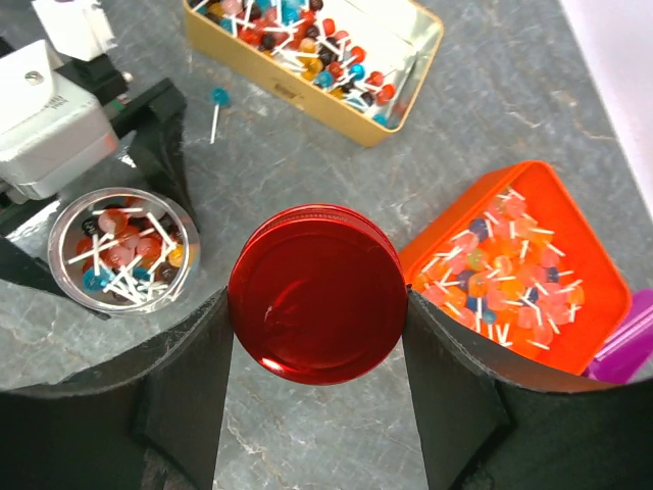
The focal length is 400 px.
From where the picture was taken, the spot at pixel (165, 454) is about 3.2 in away.
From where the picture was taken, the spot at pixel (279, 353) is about 5.4 in away.
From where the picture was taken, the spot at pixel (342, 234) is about 5.1 in away.
